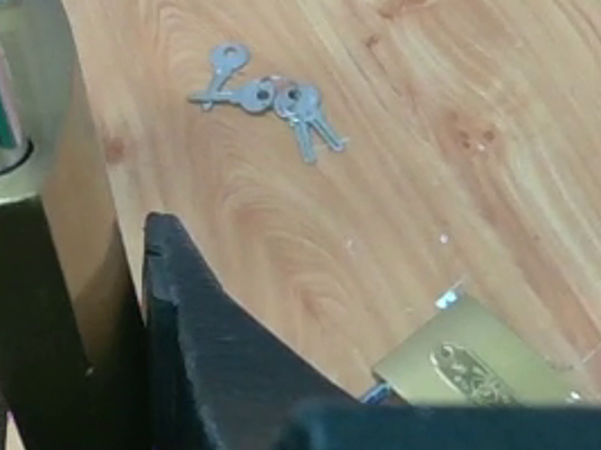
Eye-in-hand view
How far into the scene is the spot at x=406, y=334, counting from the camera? 16.4 inches
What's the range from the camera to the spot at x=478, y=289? 16.7 inches
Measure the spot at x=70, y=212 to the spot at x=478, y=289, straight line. 13.5 inches
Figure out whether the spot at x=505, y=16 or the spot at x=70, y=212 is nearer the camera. The spot at x=70, y=212
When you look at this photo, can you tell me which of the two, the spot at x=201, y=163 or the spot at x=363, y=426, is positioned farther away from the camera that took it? The spot at x=201, y=163
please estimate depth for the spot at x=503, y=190 17.6 inches
